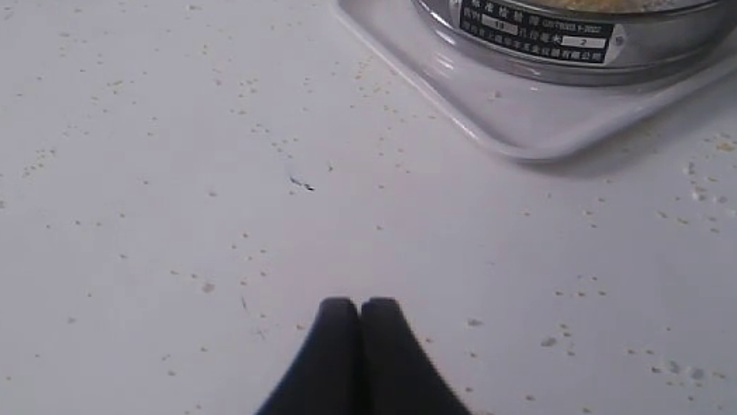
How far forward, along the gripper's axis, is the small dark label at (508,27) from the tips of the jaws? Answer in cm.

24.4 cm

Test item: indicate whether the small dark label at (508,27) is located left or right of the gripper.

right

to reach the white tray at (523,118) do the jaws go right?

yep

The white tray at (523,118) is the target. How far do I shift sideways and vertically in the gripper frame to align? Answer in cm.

right: 8.6 cm, down: 2.8 cm

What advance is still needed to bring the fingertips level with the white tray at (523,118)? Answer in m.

0.229 m

